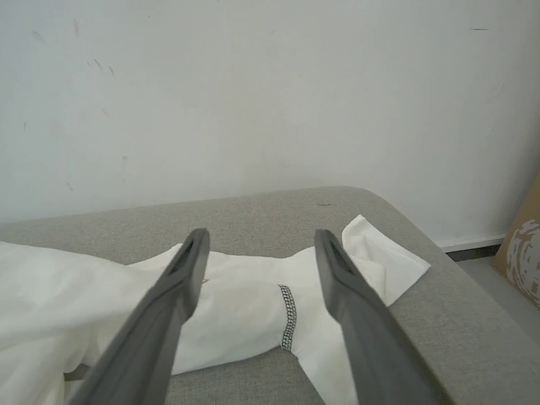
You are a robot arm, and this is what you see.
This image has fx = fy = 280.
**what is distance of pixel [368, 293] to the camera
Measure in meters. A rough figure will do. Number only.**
0.08

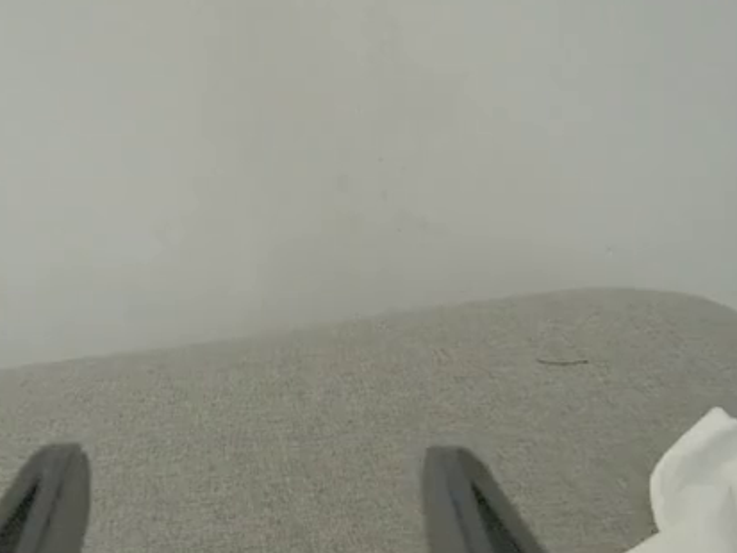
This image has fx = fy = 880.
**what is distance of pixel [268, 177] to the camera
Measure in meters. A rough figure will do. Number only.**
0.50

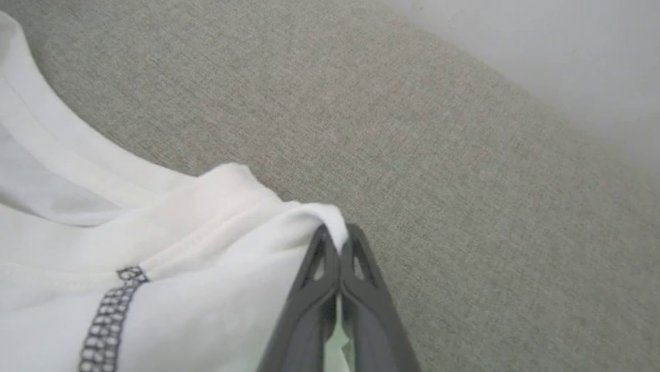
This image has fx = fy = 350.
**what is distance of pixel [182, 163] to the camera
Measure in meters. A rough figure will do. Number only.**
0.14

